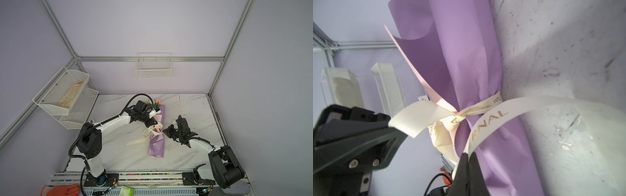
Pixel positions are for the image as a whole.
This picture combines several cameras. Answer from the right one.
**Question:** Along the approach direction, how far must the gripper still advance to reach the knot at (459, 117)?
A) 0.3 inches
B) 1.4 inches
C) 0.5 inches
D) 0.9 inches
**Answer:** B

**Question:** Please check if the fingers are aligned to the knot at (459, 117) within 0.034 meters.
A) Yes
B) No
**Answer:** A

